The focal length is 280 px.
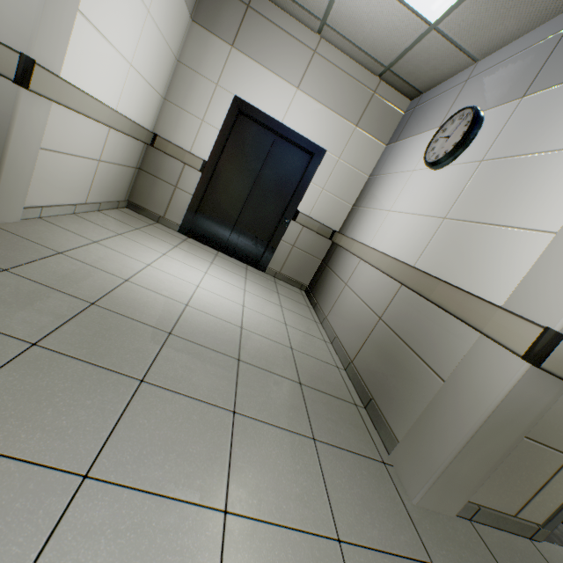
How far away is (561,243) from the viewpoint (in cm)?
141

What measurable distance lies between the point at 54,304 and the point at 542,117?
328 cm

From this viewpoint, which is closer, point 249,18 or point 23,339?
point 23,339

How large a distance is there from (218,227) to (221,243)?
0.26m

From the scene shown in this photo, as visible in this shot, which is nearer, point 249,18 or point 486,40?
point 486,40

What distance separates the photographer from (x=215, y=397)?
1.55 metres

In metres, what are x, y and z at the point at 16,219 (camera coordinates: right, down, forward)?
(-2.11, -0.49, 2.24)

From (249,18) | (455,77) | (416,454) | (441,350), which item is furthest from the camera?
(249,18)

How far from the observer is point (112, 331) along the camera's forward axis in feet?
5.35

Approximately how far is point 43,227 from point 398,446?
3.19 m

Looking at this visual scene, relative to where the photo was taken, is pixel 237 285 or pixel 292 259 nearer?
pixel 237 285

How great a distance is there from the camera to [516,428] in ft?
4.72

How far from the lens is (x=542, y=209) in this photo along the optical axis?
1.61 metres

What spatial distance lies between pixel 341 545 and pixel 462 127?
10.4ft

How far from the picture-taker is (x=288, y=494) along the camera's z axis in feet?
4.03

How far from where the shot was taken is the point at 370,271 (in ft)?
10.1

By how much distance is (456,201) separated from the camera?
7.57ft

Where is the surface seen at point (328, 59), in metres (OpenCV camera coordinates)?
(0.65, -3.07, 3.90)

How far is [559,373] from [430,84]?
377 cm

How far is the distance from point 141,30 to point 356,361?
3778 mm

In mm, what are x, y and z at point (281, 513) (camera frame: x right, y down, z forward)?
(2, 939, 1141)

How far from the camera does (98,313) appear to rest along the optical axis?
5.62 ft

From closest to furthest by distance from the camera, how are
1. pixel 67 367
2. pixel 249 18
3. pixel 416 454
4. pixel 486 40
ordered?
pixel 67 367
pixel 416 454
pixel 486 40
pixel 249 18
